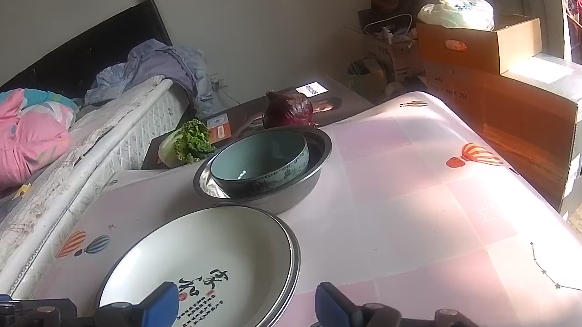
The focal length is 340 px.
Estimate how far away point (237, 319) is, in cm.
26.0
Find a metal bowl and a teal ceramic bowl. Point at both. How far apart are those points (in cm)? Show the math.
Metal bowl: pixel (287, 196), depth ≈ 35.4 cm
Teal ceramic bowl: pixel (264, 161), depth ≈ 41.7 cm
Offset across the image ≈ 5.0 cm
Depth offset = 41.7 - 35.4 = 6.3 cm
Straight-line distance = √(offset across the image² + depth offset²) = √(5.0² + 6.3²) = 8.0 cm
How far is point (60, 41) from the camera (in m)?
1.668
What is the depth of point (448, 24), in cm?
70.5
